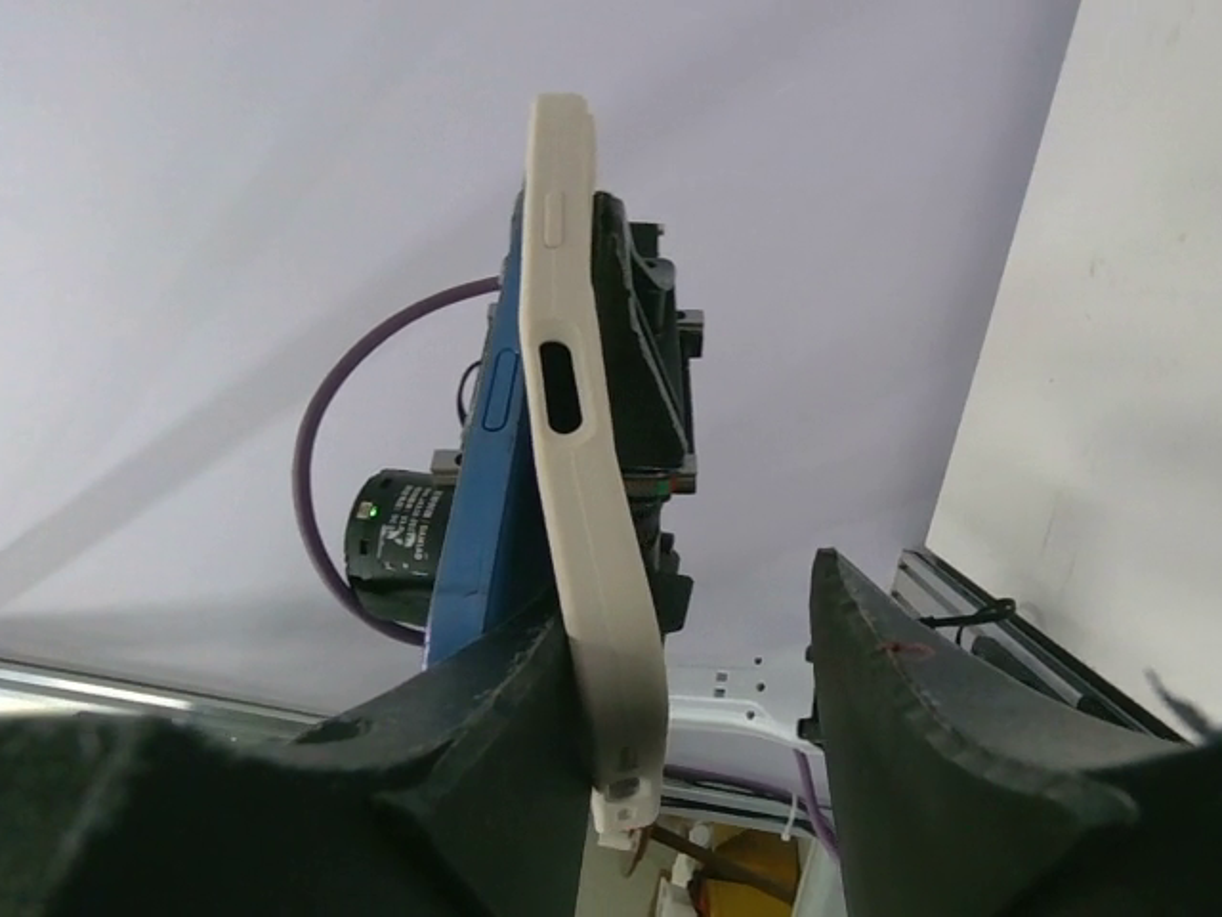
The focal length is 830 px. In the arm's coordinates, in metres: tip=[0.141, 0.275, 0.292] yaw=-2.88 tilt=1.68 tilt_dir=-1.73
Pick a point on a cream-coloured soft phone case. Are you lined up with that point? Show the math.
Cream-coloured soft phone case: at (581, 440)
Spot straight below the gripper: right of the image
Gap right in the image ~ 0.025 m, ignoring height (the point only appears left of the landing spot because of the viewpoint)
Gap up in the image ~ -0.015 m
Image right, in the arm's axes = (cos(yaw), sin(yaw)) = (cos(-2.88), sin(-2.88)) = (-0.966, -0.259)
Image up, in the arm's axes = (-sin(yaw), cos(yaw)) = (0.259, -0.966)
Move = gap right * image right + gap up * image up = 0.025 * (-0.966, -0.259) + (-0.015) * (0.259, -0.966) = (-0.028, 0.008) m
Target = tip + move = (0.141, 0.275) + (-0.028, 0.008) = (0.113, 0.283) m
Length of the move = sqrt((-0.028)**2 + 0.008**2) = 0.029 m
Lined up (within 0.02 m)? 0.029 >= 0.02, so no
